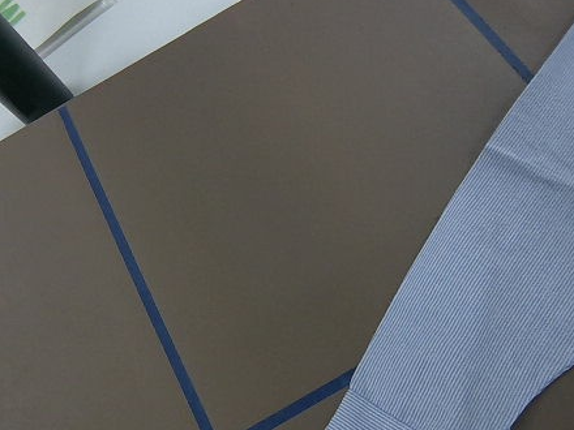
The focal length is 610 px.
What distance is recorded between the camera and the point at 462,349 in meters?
0.482

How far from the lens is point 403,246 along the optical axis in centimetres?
52.7

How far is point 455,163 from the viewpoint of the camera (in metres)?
0.547

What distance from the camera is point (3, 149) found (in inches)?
25.37

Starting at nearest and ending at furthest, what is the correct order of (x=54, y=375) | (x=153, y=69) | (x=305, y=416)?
(x=305, y=416) → (x=54, y=375) → (x=153, y=69)

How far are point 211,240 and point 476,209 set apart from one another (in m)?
0.237

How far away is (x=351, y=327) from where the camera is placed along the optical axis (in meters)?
0.508

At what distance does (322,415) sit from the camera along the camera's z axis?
48.5 centimetres

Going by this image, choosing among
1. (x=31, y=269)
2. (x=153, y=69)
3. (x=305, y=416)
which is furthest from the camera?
(x=153, y=69)

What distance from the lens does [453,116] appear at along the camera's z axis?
22.25 inches

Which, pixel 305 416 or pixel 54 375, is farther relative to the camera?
pixel 54 375

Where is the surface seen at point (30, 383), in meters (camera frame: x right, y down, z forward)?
(-0.233, 0.153, 0.538)

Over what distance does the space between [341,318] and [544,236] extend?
0.181 m

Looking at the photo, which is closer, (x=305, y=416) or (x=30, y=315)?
(x=305, y=416)

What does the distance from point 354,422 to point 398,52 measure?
13.80 inches

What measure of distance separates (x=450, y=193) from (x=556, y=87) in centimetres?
13.7

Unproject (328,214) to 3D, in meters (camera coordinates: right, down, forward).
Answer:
(0.037, 0.000, 0.550)

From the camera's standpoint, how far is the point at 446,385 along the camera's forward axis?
0.473 m

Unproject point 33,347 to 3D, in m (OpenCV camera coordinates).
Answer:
(-0.235, 0.123, 0.552)

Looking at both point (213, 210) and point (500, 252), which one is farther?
point (213, 210)

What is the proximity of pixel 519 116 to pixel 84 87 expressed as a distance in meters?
0.541

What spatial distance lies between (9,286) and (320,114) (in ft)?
1.130

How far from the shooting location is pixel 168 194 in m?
0.587
